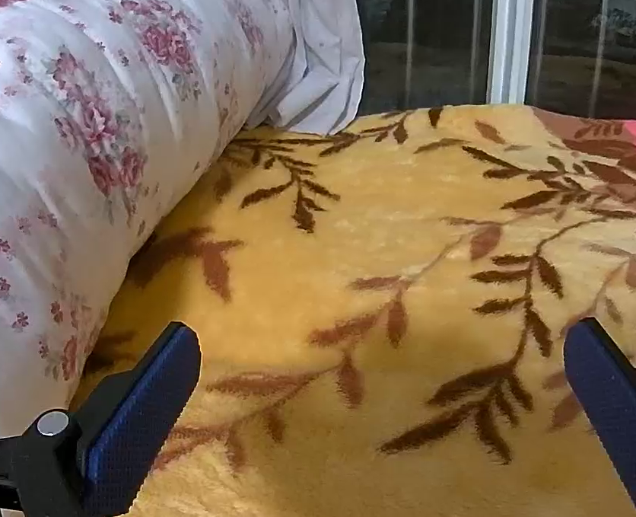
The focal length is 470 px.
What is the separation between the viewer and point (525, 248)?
37.6 cm

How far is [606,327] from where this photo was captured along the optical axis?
0.296 metres

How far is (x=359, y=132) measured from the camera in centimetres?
61.2

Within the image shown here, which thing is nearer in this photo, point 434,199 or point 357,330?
point 357,330

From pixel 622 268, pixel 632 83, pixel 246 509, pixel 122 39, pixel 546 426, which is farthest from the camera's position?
pixel 632 83

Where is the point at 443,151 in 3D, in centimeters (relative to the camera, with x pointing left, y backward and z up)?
(-14.9, -53.3, 12.7)

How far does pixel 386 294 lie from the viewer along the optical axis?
0.339m

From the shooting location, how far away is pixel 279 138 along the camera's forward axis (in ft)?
1.927

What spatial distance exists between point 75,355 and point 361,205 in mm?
313

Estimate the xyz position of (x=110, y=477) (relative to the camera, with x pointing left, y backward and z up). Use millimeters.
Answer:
(38, -72, -40)

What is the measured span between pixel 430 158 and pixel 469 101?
29.2 centimetres

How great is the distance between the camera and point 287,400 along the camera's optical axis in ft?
0.873

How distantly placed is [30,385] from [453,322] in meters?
0.262

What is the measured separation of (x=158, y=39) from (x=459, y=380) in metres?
0.313

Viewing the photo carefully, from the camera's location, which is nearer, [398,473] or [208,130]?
[398,473]

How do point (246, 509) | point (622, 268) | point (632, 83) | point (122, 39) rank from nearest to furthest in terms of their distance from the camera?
point (246, 509) → point (122, 39) → point (622, 268) → point (632, 83)

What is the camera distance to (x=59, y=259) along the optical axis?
0.207 metres

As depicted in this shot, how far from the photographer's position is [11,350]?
167 mm

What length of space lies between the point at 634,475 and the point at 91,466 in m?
0.098

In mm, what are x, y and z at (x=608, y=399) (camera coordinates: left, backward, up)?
(-59, -81, -31)

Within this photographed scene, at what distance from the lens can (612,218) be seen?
411 mm

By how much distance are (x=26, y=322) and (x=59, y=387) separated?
4.0cm

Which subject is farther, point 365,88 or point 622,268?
point 365,88
